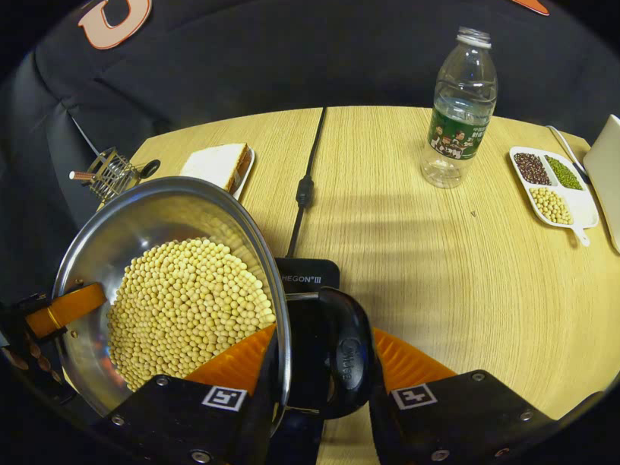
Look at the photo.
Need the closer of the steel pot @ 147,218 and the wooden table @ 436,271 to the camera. Looks like the steel pot.
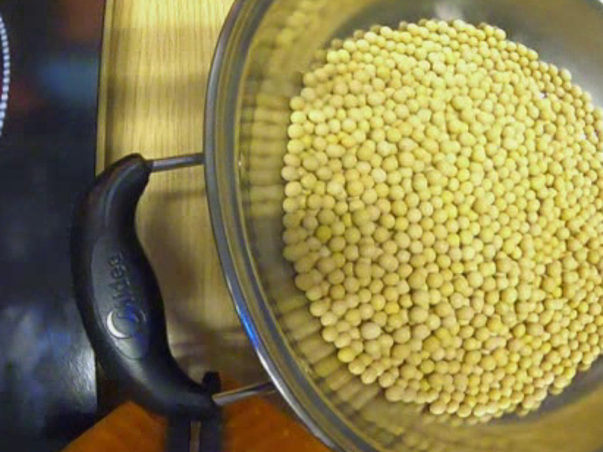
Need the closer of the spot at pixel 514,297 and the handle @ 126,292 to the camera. Looks like the handle @ 126,292.
